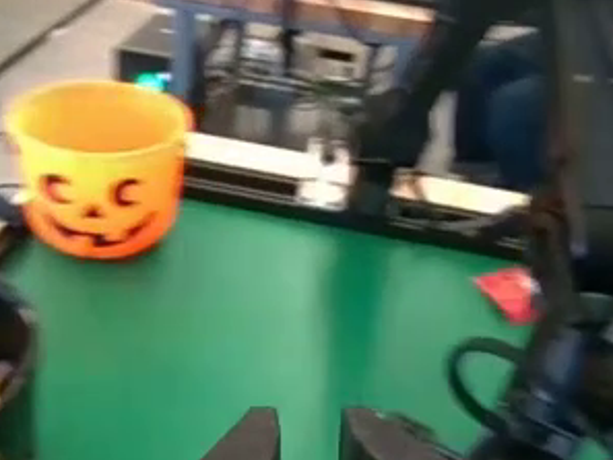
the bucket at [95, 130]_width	15.2cm
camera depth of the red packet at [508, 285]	72.3cm
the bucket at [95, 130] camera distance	72.9cm
